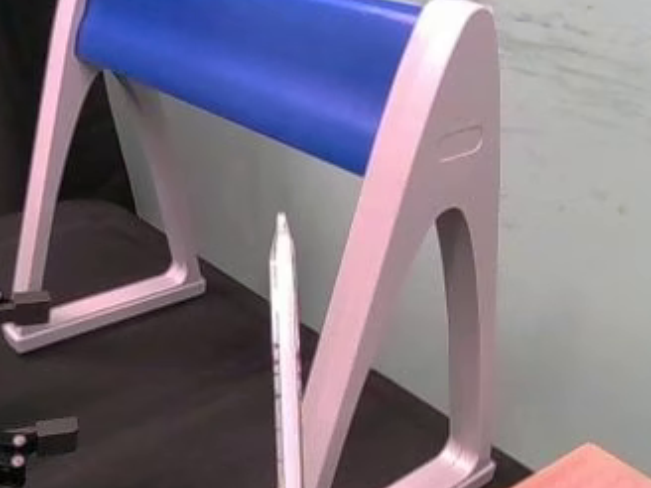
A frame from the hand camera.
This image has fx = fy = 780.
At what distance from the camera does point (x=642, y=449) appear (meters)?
0.735
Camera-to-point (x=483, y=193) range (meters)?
0.344
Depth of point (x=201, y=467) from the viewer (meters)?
0.455
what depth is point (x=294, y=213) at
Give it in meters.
1.023
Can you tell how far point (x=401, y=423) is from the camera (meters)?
0.512
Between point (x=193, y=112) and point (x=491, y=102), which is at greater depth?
point (x=193, y=112)
